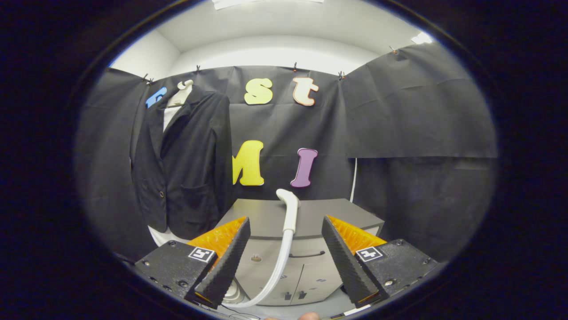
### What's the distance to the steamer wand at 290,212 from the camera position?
38.9 centimeters

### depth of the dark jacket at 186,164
36.2 centimeters

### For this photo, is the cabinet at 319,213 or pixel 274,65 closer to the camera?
The cabinet at 319,213

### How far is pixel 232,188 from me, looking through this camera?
49.8 centimeters

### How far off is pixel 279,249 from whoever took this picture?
31.3 centimeters

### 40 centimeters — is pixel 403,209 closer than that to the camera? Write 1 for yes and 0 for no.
0

